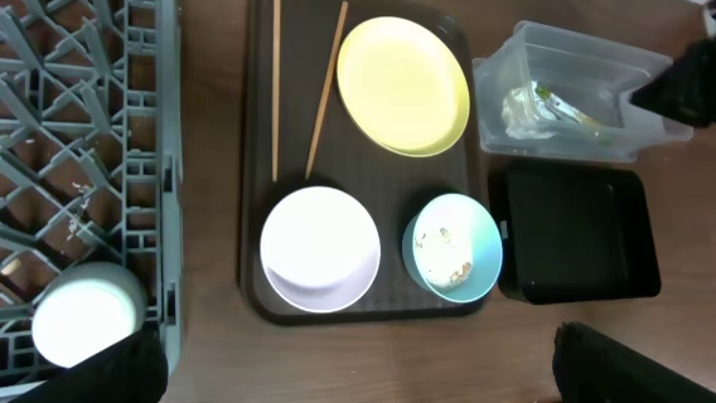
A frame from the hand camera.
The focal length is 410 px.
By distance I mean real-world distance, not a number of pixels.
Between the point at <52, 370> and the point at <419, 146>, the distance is 0.424 m.
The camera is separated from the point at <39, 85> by 0.353 m.
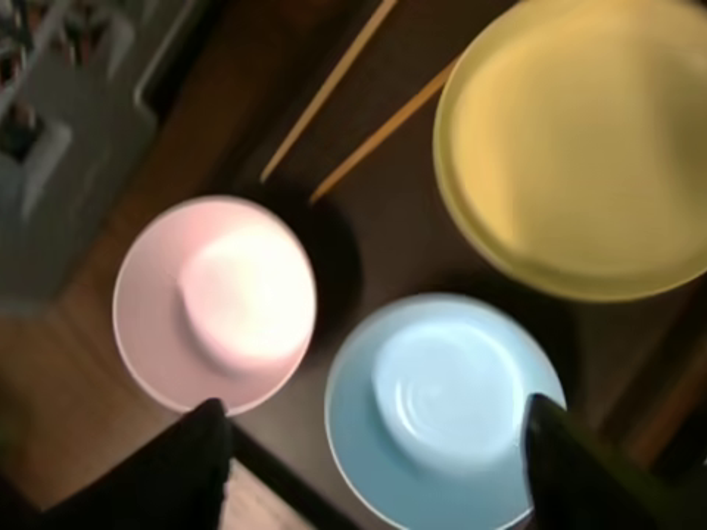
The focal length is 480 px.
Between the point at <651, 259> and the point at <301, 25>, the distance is 0.269 m.
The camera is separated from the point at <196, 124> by 0.334 m.
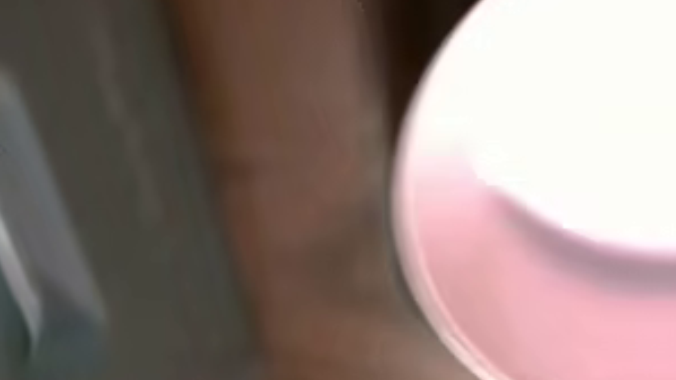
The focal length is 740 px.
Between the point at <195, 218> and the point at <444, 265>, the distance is 0.079 m.
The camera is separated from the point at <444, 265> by 0.167 m.
